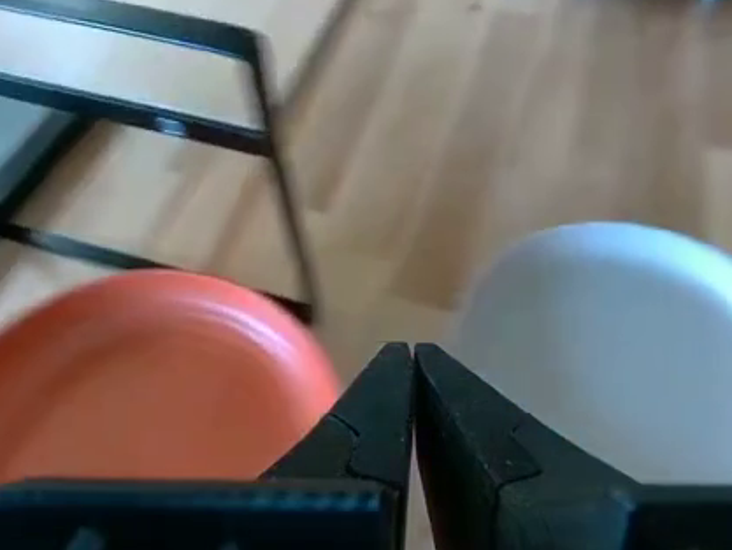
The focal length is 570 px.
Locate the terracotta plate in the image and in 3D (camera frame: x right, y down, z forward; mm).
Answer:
(100,390), at (-134, 58, 286)

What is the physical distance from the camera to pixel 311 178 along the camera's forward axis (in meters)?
0.368

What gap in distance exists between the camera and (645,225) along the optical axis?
0.341 meters

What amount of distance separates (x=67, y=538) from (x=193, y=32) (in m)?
0.149

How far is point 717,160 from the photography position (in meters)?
0.369

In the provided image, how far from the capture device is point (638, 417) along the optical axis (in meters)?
0.277

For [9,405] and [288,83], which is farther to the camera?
[288,83]

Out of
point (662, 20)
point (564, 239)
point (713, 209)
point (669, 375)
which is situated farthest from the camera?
point (662, 20)

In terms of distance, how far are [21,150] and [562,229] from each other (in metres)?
0.338

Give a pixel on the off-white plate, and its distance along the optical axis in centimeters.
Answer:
(660, 371), 28.9 centimeters

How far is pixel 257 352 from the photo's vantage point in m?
0.284

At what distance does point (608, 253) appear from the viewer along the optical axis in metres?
0.323

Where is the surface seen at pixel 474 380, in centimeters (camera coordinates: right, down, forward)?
(1.7, 1.6, 8.7)

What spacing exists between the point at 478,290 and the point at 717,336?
0.129 metres

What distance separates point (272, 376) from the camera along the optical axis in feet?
0.917

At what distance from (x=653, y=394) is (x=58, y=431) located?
29.4 cm

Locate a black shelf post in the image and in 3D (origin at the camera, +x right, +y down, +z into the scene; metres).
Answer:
(283,180), at (-0.030, -0.035, 0.208)

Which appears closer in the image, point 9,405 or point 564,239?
point 9,405

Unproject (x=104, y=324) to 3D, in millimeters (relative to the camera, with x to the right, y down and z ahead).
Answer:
(-134, 25, 291)

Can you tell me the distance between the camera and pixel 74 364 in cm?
28.7
